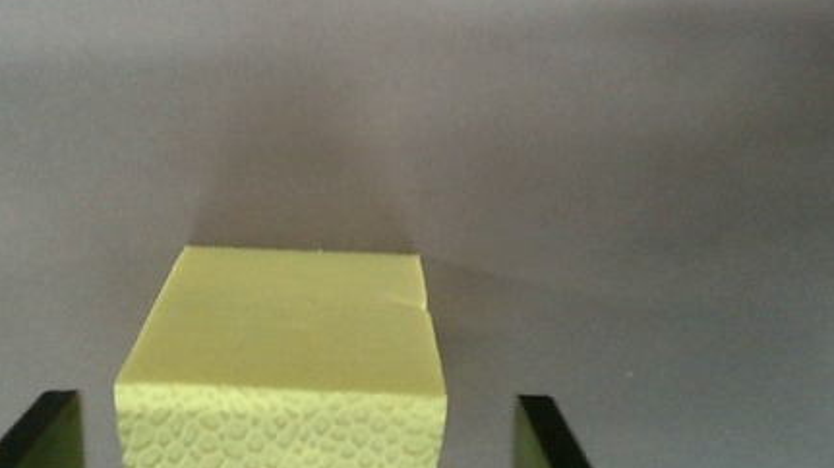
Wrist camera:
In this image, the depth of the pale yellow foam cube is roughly 132 millimetres.
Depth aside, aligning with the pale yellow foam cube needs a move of 1 millimetre to the left and 23 millimetres up.
